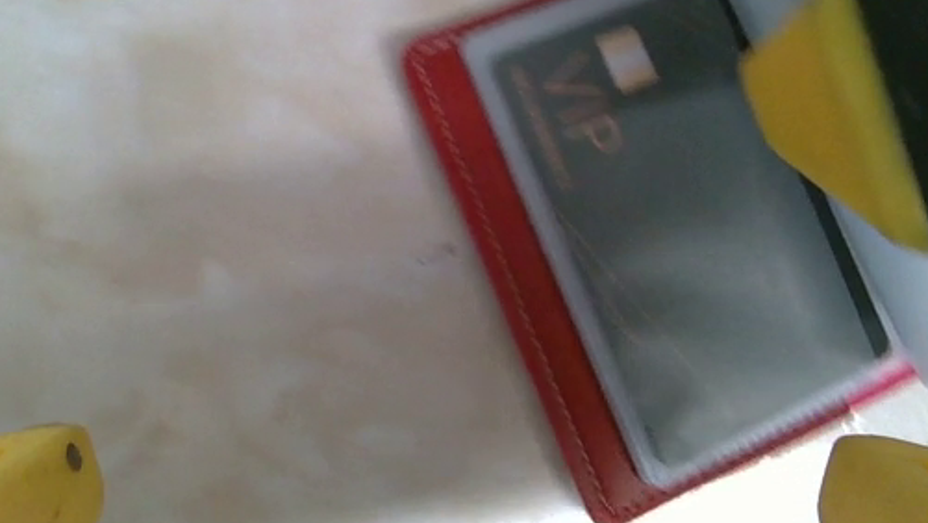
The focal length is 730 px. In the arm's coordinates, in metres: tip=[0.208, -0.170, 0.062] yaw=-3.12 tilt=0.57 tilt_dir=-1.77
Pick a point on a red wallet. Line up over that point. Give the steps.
Red wallet: at (514, 306)
Spot straight below the gripper: (425, 399)
Gap right in the picture ~ 0.017 m
Gap up in the picture ~ 0.018 m
Picture right, in the arm's axes = (cos(yaw), sin(yaw)) = (cos(-3.12), sin(-3.12)) = (-1.000, -0.022)
Picture up, in the arm's axes = (-sin(yaw), cos(yaw)) = (0.022, -1.000)
Move = gap right * picture right + gap up * picture up = 0.017 * (-1.000, -0.022) + 0.018 * (0.022, -1.000) = (-0.017, -0.018) m
New position = tip + move = (0.208, -0.170) + (-0.017, -0.018) = (0.191, -0.188) m
Distance to move = sqrt((-0.017)**2 + (-0.018)**2) = 0.025 m
Lined up before the move (within 0.02 m)? 0.025 >= 0.02, so no
